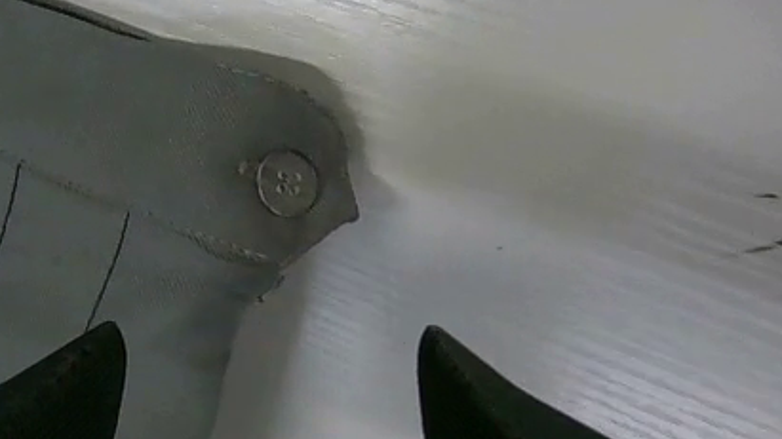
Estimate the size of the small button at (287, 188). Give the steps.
Real span ≈ 1.6 cm
Opposite edges: (287, 151), (287, 217)
Span in the image = 217 - 151 = 66 px
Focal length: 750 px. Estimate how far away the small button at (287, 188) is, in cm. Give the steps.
Depth = focal length · real span / span in the image = 750 · 1.6 / 66 = 18.2 cm
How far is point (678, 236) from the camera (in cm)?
16.6
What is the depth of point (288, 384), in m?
0.21
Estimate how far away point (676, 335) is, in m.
0.17
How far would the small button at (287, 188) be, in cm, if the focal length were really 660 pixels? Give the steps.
Depth = focal length · real span / span in the image = 660 · 1.6 / 66 = 16.0 cm
